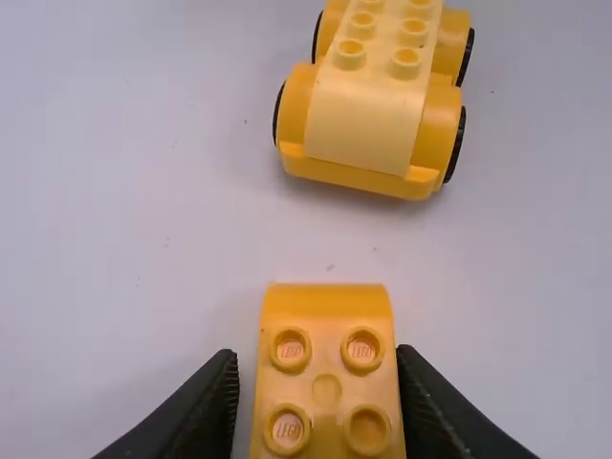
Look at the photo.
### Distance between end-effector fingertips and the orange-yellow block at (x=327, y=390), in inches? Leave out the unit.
0.5

